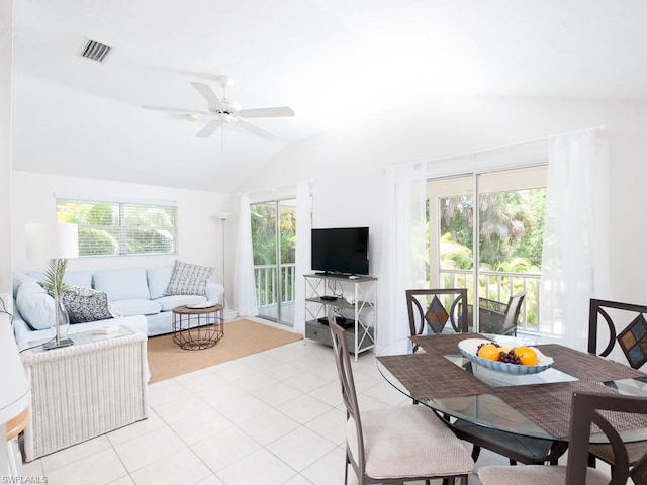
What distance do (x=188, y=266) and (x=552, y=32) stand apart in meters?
5.24

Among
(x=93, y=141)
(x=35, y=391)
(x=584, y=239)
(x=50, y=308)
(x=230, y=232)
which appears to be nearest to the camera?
(x=35, y=391)

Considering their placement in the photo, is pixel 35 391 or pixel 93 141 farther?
pixel 93 141

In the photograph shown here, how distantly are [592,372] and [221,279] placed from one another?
5743 mm

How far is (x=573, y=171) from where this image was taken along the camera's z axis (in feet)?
8.39

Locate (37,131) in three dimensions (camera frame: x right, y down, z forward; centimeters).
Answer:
(-328, -127, 374)

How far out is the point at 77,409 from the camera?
220 cm

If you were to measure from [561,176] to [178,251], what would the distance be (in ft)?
17.9

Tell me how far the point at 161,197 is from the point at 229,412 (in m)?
4.09

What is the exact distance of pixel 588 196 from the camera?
2504mm

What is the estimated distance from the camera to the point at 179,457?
2062 millimetres

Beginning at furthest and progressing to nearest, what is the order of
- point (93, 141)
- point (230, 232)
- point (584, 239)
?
point (230, 232) > point (93, 141) > point (584, 239)

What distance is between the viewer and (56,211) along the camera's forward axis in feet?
14.8

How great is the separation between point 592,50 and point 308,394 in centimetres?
314

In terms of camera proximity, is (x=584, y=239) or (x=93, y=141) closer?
(x=584, y=239)

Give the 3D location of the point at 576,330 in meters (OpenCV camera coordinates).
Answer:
(1.98, 0.69, 2.55)

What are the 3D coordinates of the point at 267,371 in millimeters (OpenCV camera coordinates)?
(-591, 1357, 3428)

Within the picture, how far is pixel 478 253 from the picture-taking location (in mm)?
3340

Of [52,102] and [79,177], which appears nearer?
[52,102]

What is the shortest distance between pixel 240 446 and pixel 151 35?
3025mm

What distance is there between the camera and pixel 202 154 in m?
4.95

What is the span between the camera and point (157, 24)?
2328 millimetres

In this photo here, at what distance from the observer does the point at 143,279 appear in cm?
502
